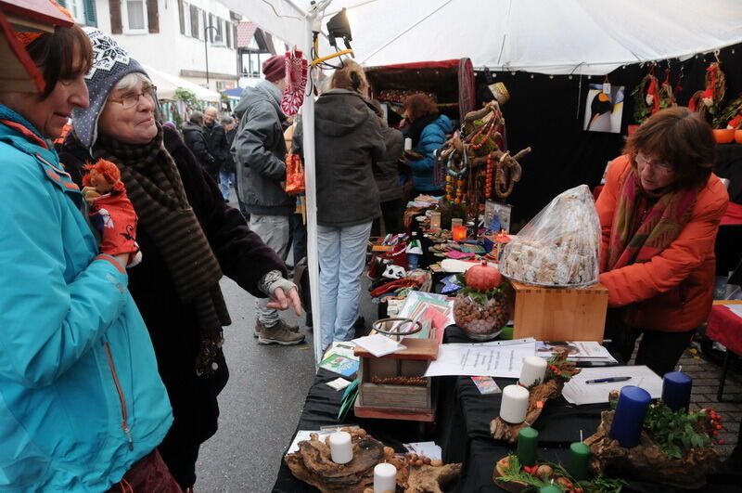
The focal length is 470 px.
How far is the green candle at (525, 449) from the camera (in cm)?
108.0
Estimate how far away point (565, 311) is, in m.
1.678
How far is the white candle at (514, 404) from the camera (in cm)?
121.2
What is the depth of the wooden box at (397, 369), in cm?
165.2
